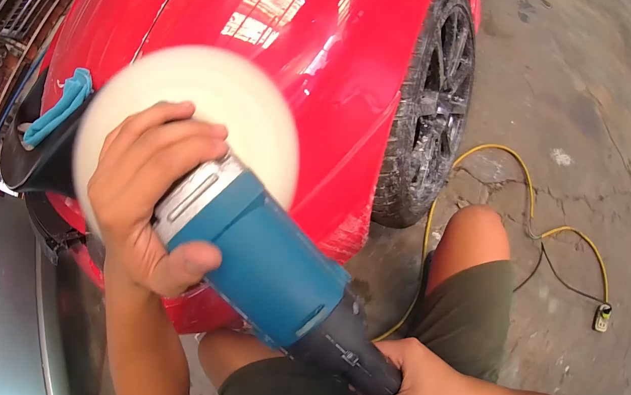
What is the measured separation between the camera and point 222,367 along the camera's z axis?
1.929ft

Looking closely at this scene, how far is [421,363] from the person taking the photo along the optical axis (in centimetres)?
25.7

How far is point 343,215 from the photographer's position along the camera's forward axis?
0.51 metres

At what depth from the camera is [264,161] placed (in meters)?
0.31

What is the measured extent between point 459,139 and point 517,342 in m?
0.67

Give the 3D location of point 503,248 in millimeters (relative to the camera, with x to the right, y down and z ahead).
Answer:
(322, 83, 453)

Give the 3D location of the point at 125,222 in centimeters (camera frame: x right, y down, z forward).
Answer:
(-11.3, 1.5, 16.2)

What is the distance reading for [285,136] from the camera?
32.5cm

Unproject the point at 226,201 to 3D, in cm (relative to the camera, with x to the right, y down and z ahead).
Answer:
(-5.7, 0.3, 19.6)

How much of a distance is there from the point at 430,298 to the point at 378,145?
0.911 ft

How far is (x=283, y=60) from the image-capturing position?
42.6 centimetres

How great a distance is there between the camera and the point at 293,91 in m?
0.42

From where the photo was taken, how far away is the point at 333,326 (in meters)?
0.22

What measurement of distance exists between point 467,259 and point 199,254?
0.45 metres

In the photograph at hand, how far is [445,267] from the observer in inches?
19.23

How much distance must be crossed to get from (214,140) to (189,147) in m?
0.02
